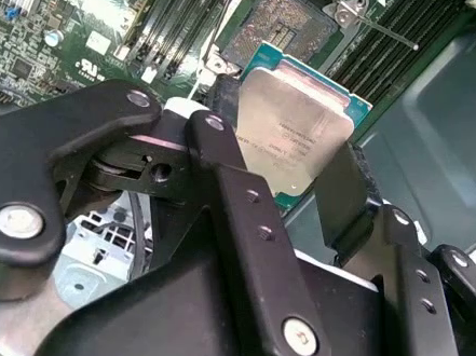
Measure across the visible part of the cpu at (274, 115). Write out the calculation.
Actual span: about 4.2 cm
Endpoints: (239, 88), (331, 159)
Apparent span = sqrt((331 - 239)^2 + (159 - 88)^2) = 116 px
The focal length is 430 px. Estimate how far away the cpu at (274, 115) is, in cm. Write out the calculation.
Depth = focal length * actual span / apparent span = 430 * 4.2 / 116 = 15.6 cm
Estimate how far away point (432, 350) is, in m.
0.074
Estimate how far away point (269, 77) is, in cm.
13.7
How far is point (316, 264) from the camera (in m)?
0.091
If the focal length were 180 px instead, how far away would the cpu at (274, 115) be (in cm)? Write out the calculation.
Depth = focal length * actual span / apparent span = 180 * 4.2 / 116 = 6.5 cm
